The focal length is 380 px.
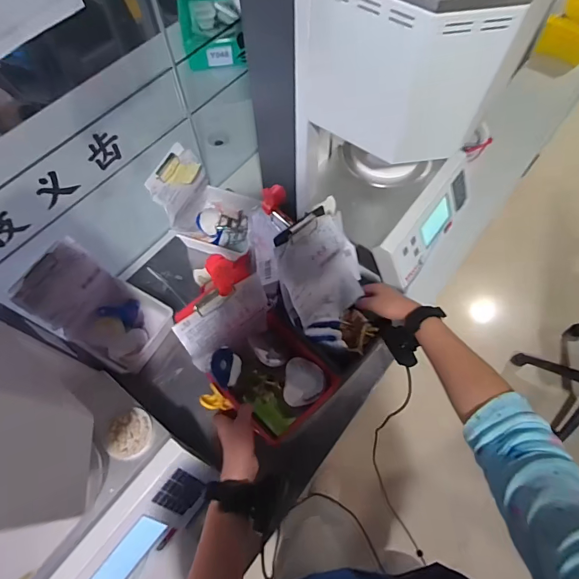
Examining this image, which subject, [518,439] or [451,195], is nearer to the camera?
[518,439]

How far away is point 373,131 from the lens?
572 millimetres

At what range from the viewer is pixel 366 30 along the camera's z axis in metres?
0.46

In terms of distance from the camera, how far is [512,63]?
119.8cm

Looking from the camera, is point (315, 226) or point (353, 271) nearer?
point (315, 226)

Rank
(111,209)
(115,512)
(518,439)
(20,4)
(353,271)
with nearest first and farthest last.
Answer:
(518,439)
(20,4)
(115,512)
(353,271)
(111,209)

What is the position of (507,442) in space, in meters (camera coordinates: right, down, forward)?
(0.234, 0.164, 0.408)

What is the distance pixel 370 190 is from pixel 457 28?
16.98 inches

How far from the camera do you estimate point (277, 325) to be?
68.8 centimetres

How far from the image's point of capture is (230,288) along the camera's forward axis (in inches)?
21.86

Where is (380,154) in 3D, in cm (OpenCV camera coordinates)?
(14.2, -21.1, 59.4)

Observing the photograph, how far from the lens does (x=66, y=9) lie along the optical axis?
0.49 meters

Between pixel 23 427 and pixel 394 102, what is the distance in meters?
0.57

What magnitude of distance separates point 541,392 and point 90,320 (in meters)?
1.84

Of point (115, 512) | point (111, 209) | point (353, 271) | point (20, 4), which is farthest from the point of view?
point (111, 209)

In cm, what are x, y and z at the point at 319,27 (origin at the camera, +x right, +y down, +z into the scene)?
(3.8, -33.9, 49.2)

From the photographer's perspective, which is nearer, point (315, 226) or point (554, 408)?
point (315, 226)

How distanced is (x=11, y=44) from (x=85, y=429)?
0.47 m

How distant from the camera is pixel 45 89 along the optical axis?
1.60m

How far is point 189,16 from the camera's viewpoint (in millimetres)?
1299

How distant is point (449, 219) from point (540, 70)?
75.1 centimetres

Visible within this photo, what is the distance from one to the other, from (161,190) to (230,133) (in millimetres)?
439

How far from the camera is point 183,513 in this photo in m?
0.63
